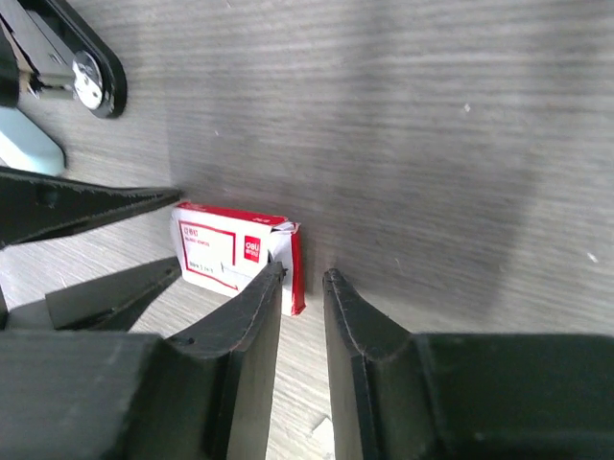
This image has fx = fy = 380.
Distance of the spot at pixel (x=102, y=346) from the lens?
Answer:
3.3 cm
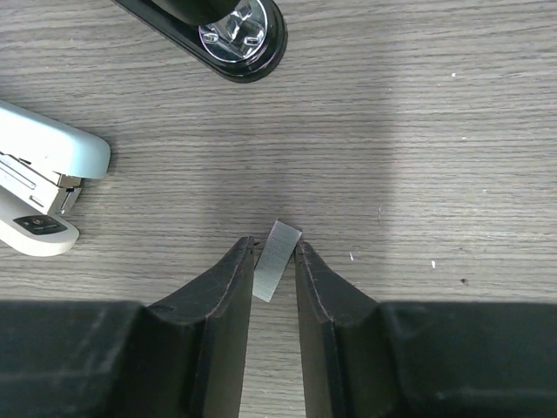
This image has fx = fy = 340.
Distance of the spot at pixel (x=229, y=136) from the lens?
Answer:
15.1 cm
